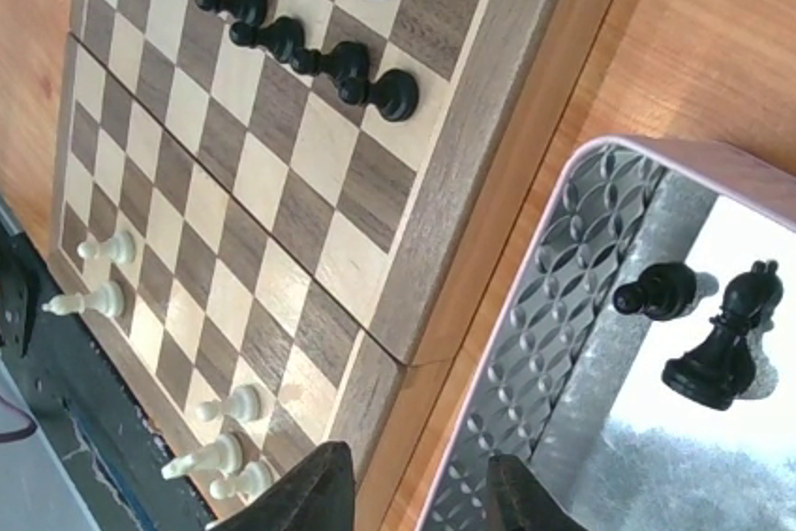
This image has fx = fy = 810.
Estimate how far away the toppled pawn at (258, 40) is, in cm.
27.4
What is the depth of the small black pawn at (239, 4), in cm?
28.5
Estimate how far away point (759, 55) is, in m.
0.197
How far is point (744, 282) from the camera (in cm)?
19.9
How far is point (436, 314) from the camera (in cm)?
26.2
